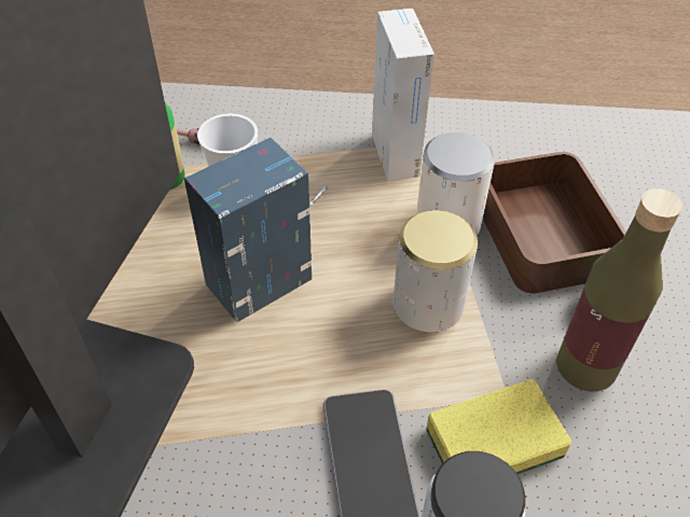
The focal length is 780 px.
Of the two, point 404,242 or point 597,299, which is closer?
point 597,299

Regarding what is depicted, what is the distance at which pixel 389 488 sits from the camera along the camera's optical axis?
2.225 feet

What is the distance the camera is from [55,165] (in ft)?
1.942

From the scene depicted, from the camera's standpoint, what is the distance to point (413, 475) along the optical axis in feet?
2.281

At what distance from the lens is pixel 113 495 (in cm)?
66.9

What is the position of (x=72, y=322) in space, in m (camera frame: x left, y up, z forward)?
(0.217, -0.051, 0.619)

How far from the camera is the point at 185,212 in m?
0.899

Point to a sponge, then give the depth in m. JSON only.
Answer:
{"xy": [501, 428], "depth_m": 0.694}

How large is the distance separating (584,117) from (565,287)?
0.958 feet

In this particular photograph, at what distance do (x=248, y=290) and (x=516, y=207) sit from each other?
33.7 centimetres

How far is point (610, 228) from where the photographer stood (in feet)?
2.766

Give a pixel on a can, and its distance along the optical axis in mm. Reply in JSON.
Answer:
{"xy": [456, 177], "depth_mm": 786}

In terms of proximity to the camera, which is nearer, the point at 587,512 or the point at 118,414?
the point at 587,512

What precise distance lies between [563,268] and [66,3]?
529 millimetres

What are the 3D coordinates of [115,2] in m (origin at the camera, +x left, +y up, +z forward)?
(0.183, 0.204, 0.621)

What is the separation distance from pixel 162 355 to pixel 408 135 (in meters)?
0.366

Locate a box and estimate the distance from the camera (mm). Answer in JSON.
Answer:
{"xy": [401, 93], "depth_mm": 837}

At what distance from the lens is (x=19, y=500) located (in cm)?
66.6

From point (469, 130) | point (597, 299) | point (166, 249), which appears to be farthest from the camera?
point (469, 130)

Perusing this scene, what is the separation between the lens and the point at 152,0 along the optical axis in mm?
2727
